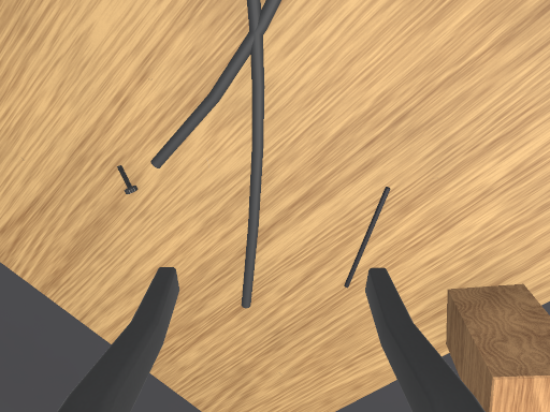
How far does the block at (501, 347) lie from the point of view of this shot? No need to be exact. About 180 mm from the camera.
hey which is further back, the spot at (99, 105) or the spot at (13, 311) The spot at (13, 311), I'd say.
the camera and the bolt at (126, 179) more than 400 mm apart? No.
